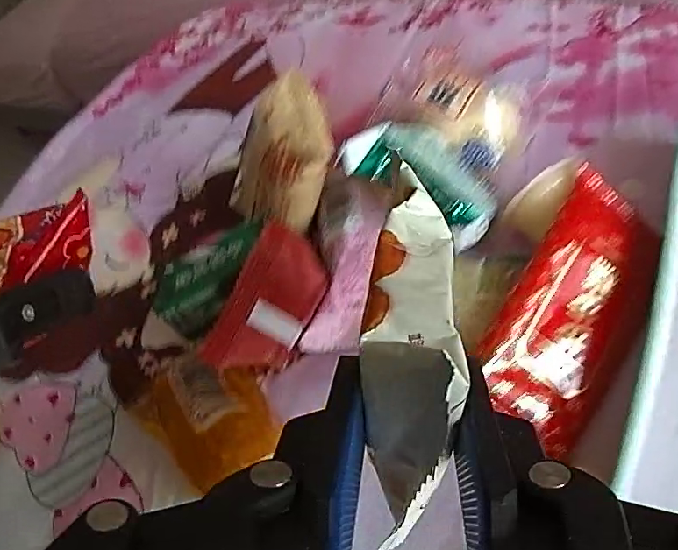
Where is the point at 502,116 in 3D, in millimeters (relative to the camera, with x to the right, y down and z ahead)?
(82, -80, 255)

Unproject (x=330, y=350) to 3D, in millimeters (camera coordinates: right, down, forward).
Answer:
(-4, 35, 251)

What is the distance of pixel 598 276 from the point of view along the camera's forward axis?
0.198 m

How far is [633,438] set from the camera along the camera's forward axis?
15.1 cm

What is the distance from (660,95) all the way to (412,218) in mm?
246

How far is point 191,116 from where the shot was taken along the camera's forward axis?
39.9 centimetres

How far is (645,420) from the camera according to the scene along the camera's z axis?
17.6 centimetres

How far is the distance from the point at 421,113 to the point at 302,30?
0.791ft

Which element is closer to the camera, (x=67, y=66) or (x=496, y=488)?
(x=496, y=488)

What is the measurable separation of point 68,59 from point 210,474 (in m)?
1.017

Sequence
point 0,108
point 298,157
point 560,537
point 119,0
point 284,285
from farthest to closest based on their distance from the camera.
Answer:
point 0,108, point 119,0, point 298,157, point 284,285, point 560,537

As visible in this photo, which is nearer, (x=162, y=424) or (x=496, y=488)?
(x=496, y=488)

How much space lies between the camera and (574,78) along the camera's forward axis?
301mm

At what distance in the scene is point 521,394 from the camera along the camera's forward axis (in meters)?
0.181

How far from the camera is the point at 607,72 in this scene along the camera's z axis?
0.294m

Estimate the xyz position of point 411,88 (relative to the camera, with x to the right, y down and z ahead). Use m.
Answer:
(0.038, -0.099, 0.274)

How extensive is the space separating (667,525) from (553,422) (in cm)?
12.1

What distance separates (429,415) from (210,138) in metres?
0.317

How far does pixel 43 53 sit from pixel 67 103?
13.3cm

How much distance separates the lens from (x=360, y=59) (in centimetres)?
38.7

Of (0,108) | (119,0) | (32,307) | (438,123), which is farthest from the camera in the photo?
(0,108)

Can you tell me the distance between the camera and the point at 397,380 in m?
0.107

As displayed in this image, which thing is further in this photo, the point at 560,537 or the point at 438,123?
the point at 438,123
